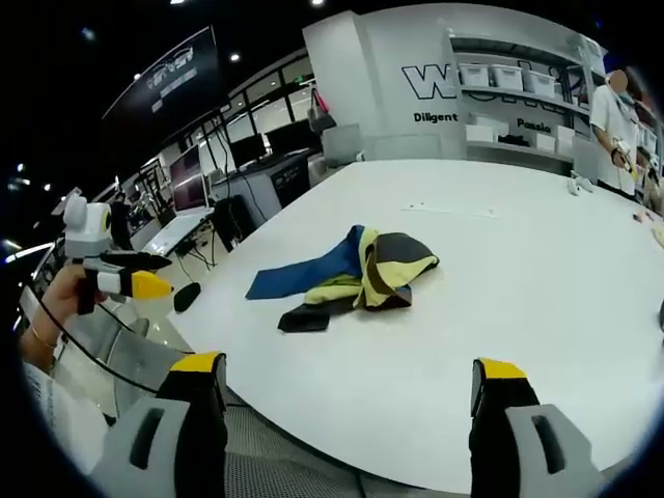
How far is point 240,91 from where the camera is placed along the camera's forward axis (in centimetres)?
312.5

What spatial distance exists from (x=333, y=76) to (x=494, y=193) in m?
2.522

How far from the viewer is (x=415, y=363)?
0.250m

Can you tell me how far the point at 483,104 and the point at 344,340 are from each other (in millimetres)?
2823

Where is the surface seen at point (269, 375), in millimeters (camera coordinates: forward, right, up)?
(279, -110, -171)

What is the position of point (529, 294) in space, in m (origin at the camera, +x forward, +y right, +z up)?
(0.268, 0.313, -0.058)

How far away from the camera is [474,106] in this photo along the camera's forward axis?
171.8 centimetres

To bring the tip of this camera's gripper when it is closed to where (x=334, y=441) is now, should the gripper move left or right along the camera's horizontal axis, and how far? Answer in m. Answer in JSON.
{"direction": "left", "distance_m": 0.022}

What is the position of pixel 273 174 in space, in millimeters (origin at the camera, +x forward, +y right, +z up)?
(2099, -736, 889)

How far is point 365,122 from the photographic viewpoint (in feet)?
7.303

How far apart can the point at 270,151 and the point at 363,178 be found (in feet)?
11.540

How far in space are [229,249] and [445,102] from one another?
8.717 feet

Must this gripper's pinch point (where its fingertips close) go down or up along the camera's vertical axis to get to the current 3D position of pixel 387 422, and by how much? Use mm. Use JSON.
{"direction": "down", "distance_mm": 131}

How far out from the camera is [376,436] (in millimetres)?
185

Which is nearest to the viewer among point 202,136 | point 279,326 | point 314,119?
point 279,326

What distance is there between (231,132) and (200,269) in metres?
3.384

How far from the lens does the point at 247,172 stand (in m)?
2.267

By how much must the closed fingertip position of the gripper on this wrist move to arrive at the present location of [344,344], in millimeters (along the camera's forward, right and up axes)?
(171, -9, -68)

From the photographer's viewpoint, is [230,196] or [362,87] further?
[230,196]

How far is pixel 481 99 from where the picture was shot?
161.8 centimetres

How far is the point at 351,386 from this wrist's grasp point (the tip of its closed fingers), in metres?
0.158

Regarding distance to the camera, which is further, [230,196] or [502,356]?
[230,196]

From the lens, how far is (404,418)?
0.642 feet

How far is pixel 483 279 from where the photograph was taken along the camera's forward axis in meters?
0.325

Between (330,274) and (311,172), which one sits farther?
(311,172)

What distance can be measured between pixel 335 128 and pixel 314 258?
2271 millimetres

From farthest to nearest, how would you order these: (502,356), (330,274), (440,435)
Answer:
(330,274), (502,356), (440,435)
